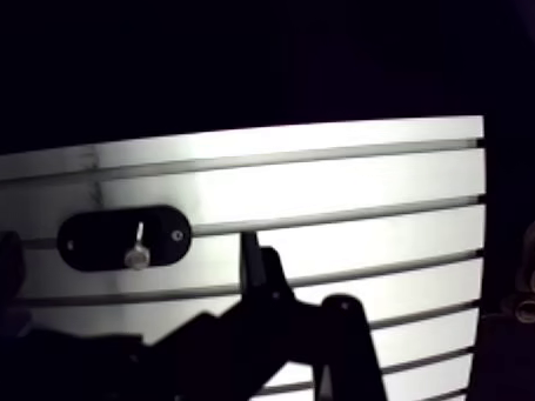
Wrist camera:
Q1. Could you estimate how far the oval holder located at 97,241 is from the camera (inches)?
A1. 12.9 in.

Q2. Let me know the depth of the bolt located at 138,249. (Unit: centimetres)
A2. 29.3 cm.

